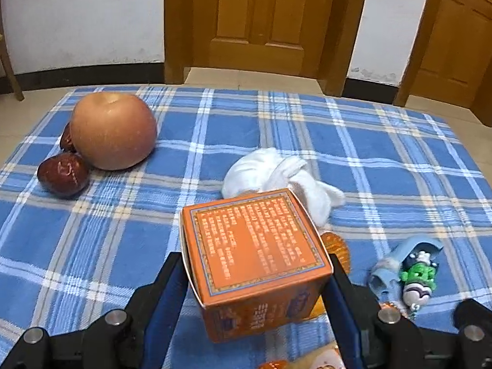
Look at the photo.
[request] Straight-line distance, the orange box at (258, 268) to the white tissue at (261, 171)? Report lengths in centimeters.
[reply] 11.3 cm.
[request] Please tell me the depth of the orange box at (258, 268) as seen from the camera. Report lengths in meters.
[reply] 0.097 m.
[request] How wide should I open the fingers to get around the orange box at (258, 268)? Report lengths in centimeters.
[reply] 4.9 cm.
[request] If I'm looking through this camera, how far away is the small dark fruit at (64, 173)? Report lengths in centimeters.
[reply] 20.2 cm.
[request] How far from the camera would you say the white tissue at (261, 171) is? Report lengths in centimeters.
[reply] 20.4 cm.
